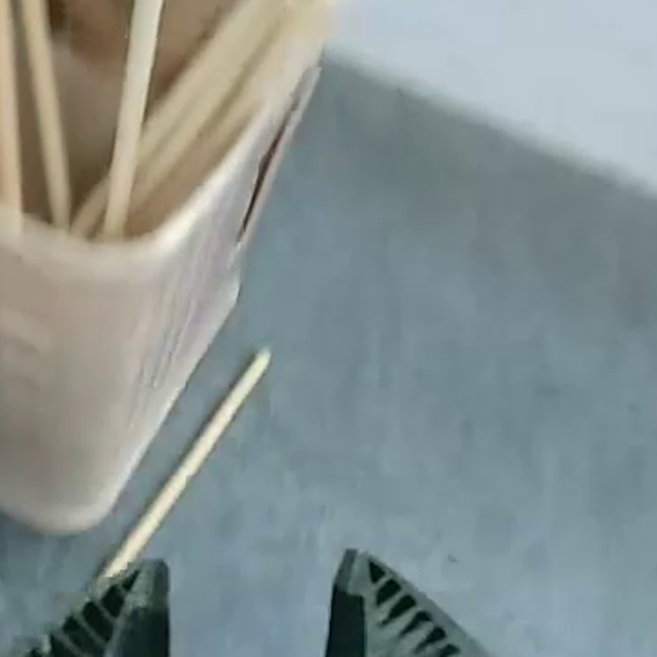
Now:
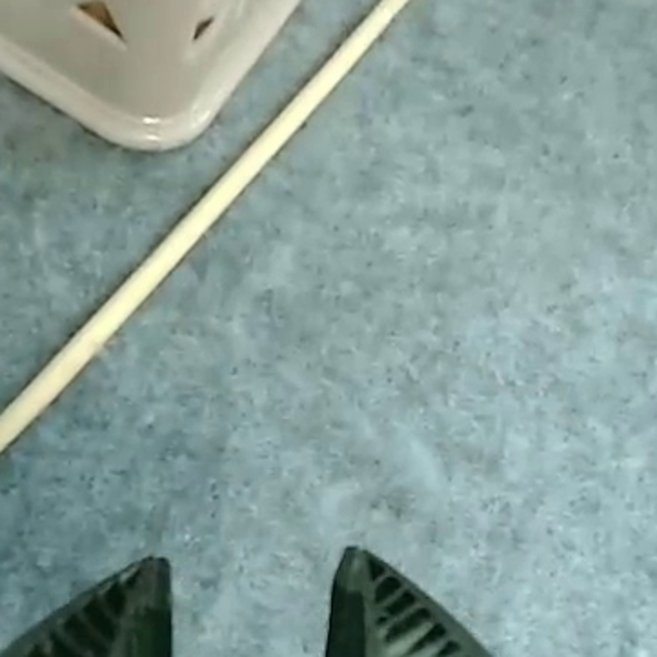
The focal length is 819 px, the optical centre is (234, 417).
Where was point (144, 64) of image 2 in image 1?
[62, 497]
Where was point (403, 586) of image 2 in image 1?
on the gripper
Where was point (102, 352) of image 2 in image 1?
out of view
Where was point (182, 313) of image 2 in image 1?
hidden
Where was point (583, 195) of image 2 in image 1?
[381, 515]
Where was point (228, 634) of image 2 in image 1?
out of view
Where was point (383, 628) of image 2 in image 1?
on the gripper
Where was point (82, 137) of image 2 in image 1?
[27, 529]
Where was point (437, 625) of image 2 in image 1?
on the gripper
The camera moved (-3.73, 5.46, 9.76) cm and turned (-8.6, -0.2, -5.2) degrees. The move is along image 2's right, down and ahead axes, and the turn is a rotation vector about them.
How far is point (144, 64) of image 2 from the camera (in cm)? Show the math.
Same point in image 1: (62, 497)
Lens distortion: small
Corrected for the turn = (62, 497) rotated by (8.6, 0.2, 5.2) degrees = (64, 358)
Shift in y = 358 - 64 = 294 px
Pixels from centre = 358 - 417 = -59 px
Depth = (focal length * move down - pixels from centre * move ahead) / shift = (819 * 5.46 - (-59) * 9.76) / 294 = (4471.74 - (-575.84)) / 294 = 5047.58 / 294 = 17.2 cm
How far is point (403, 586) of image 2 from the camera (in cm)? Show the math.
Same point in image 1: it moves with the camera, so can't triangulate
Depth by eye ≈ 11.8 cm
